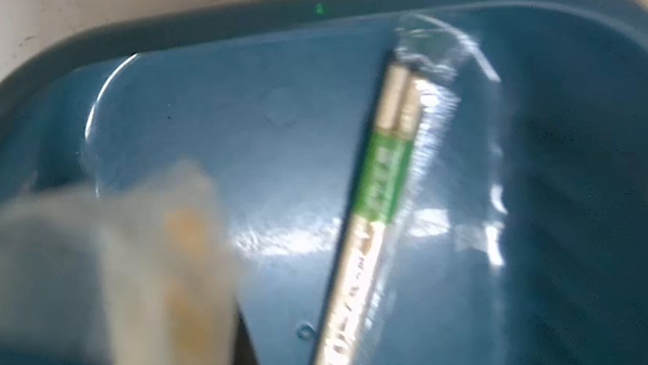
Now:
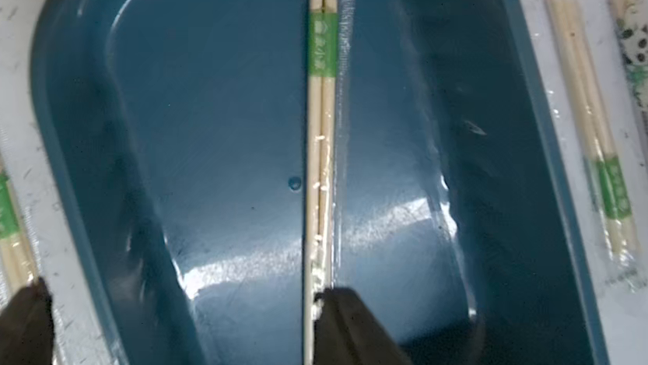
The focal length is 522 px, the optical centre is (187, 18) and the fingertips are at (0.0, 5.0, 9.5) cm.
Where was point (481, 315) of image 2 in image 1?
out of view
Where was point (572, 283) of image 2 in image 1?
out of view
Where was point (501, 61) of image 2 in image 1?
out of view
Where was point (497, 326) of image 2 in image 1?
out of view
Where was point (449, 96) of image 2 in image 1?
[542, 284]
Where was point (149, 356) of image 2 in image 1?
out of view
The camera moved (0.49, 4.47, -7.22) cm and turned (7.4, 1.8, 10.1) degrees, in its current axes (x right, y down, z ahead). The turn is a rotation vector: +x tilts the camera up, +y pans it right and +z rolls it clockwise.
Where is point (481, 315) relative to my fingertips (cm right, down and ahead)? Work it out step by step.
Match in image 1: out of view, so can't triangulate
Estimated depth: about 24.0 cm
Right of the camera: about 13.6 cm
Down from the camera: about 12.8 cm
From the fingertips = (right, down, depth) - fingertips = (13.6, 12.8, 24.0) - (0.0, 5.0, 9.5) = (13.6, 7.8, 14.5) cm
Between the fingers? no
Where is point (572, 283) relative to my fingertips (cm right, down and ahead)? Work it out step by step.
Match in image 1: out of view, so can't triangulate
Estimated depth: about 18.5 cm
Right of the camera: about 13.7 cm
Down from the camera: about 8.8 cm
From the fingertips = (right, down, depth) - fingertips = (13.7, 8.8, 18.5) - (0.0, 5.0, 9.5) = (13.7, 3.8, 9.0) cm
Between the fingers? no
